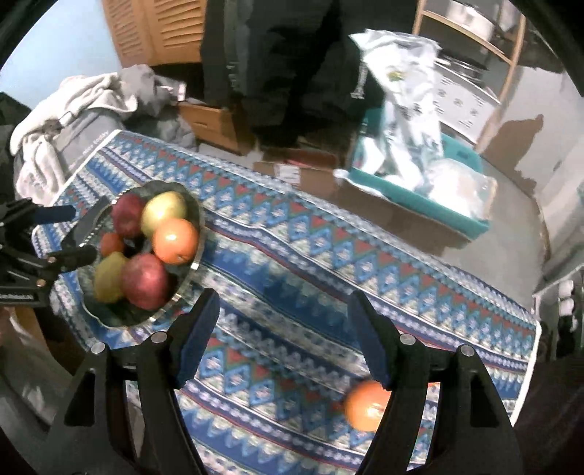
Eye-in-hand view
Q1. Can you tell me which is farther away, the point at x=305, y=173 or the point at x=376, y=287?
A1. the point at x=305, y=173

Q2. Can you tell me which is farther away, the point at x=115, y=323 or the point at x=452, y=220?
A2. the point at x=452, y=220

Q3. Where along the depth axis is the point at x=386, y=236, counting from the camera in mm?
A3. 290 millimeters

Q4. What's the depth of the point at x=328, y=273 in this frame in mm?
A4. 285 millimeters

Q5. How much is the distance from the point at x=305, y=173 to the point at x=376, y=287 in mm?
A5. 465 millimeters

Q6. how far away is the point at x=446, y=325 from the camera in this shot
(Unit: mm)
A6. 246 millimeters

